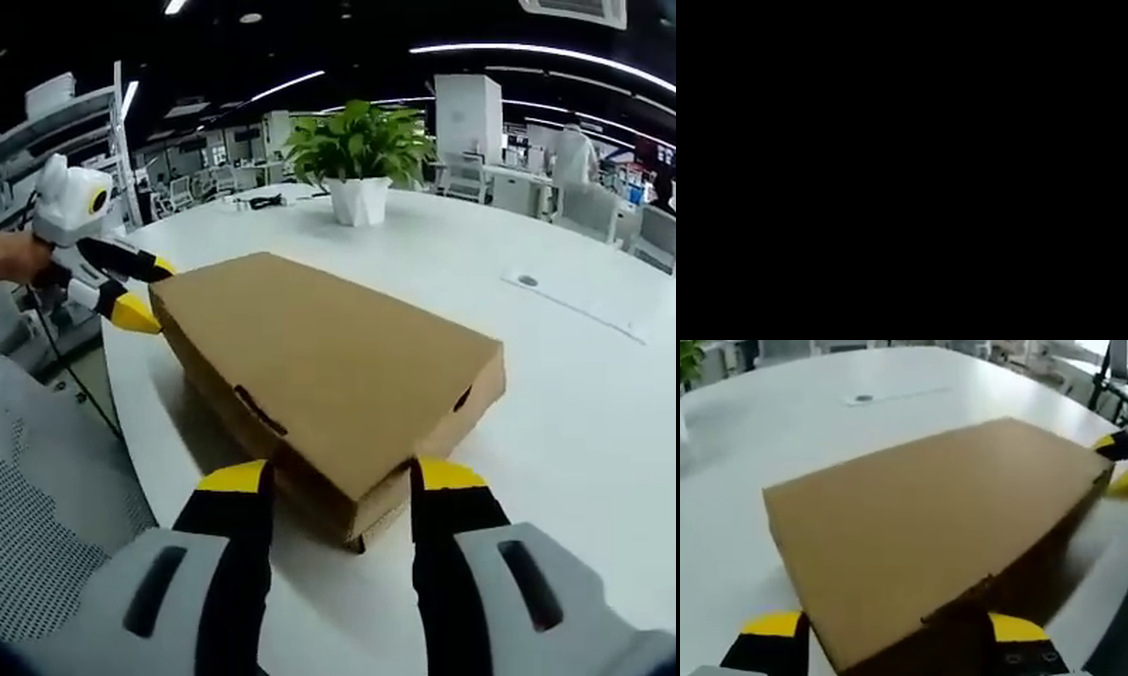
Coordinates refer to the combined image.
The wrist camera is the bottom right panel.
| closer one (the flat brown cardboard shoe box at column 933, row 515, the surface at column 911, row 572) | surface at column 911, row 572 |
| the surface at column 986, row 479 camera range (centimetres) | 17.6 |
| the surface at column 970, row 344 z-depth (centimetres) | 245.4 |
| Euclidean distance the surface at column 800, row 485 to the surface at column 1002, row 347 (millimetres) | 4472 |
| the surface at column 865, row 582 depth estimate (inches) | 4.4 |
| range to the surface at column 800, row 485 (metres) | 0.171 |
